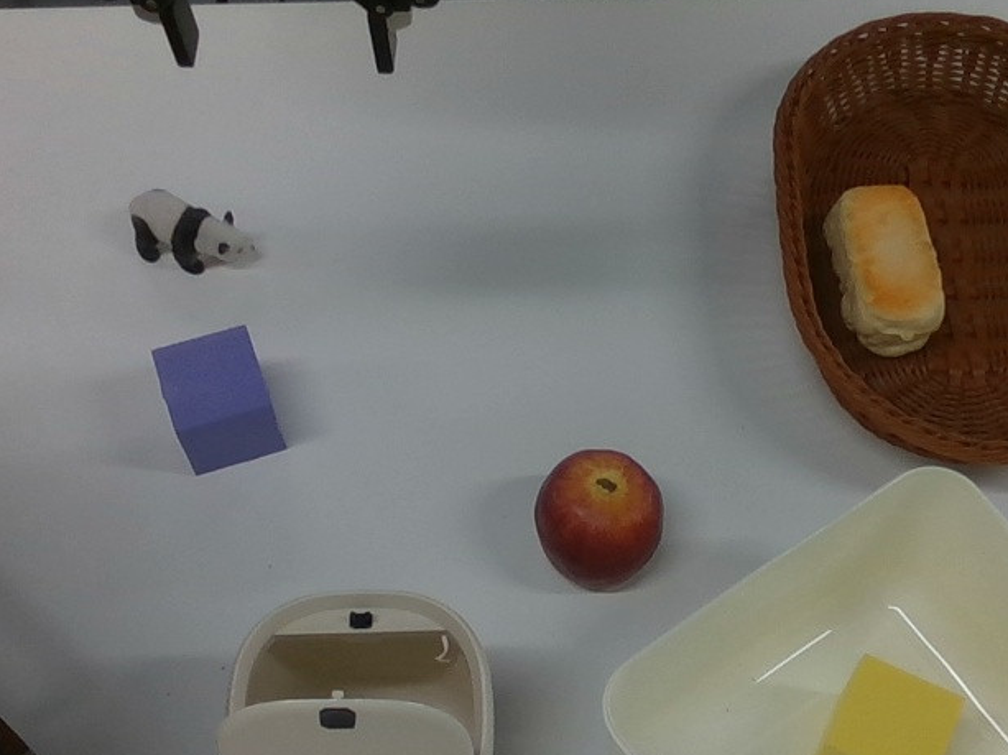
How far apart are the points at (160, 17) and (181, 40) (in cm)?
1.7
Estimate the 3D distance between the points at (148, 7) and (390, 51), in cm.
10.7
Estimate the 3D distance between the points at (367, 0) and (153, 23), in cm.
10.3
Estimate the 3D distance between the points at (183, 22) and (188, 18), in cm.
0.8
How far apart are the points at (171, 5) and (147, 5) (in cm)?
1.3
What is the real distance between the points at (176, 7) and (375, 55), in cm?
9.0
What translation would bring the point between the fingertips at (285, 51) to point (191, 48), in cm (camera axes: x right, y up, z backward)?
-4.3, 0.1, 0.2
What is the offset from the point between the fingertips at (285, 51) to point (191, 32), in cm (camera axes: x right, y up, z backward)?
-4.3, 0.8, 0.3
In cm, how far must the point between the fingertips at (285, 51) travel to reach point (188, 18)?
4.6
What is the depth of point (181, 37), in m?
0.663
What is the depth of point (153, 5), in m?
0.640
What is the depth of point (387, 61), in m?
0.667
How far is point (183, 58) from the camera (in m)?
0.672
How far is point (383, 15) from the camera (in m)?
0.638
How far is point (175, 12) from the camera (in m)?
0.651
